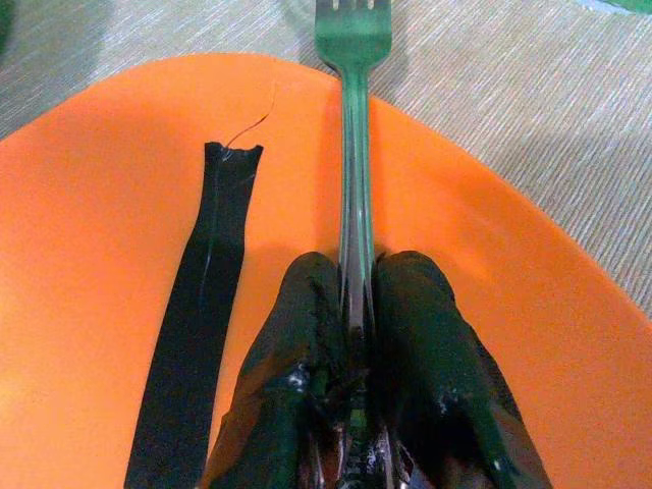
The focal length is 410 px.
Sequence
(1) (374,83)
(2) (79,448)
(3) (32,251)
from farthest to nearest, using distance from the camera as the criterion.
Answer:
(1) (374,83)
(3) (32,251)
(2) (79,448)

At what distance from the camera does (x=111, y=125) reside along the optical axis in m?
0.13

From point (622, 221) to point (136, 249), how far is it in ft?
0.44

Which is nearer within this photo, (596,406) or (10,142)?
(596,406)

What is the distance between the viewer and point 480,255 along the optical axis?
10.1 cm

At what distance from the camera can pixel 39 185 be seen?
12.0 centimetres

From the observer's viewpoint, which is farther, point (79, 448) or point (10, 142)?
point (10, 142)

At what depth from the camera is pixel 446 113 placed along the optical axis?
13.4 centimetres

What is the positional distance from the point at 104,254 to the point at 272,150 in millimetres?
55

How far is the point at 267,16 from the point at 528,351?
149 millimetres

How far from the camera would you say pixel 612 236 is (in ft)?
0.36

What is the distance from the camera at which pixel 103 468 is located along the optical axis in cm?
9.0

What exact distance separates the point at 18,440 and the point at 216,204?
0.234 feet

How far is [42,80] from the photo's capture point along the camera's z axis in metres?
0.15

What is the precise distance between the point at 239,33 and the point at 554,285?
0.460 ft

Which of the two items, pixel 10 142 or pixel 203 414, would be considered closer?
pixel 203 414

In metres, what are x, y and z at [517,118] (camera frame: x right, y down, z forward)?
(0.061, -0.039, 0.131)

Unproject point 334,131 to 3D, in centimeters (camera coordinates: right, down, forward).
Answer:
(0.3, -3.2, 12.0)

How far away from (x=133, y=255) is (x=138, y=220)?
0.034 ft

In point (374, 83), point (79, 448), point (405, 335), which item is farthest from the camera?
point (374, 83)

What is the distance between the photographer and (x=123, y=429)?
3.68 inches

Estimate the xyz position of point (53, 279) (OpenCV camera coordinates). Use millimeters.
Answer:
(-73, 10, 109)

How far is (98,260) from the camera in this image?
0.11 meters
